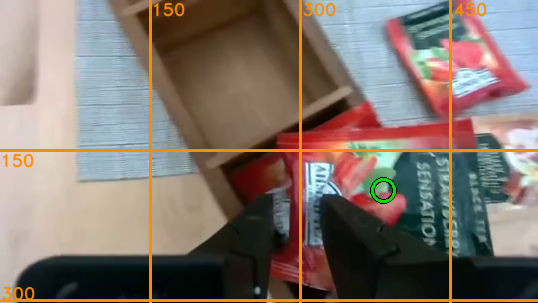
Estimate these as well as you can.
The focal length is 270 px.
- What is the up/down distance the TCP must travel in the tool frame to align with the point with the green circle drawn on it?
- up by 0.8 centimetres
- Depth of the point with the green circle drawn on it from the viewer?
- approximately 10.1 centimetres
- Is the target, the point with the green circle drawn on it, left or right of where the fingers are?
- right
